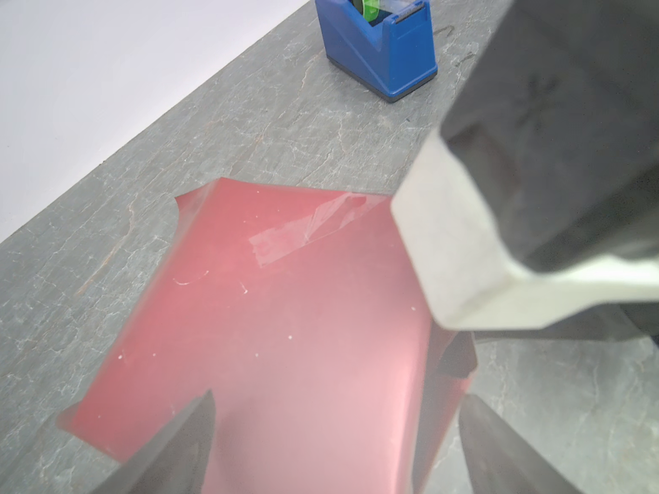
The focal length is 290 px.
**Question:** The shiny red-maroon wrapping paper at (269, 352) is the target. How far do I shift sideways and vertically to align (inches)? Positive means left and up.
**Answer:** (0.9, 0.2)

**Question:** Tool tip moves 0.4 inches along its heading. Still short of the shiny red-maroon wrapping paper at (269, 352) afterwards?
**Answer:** Yes

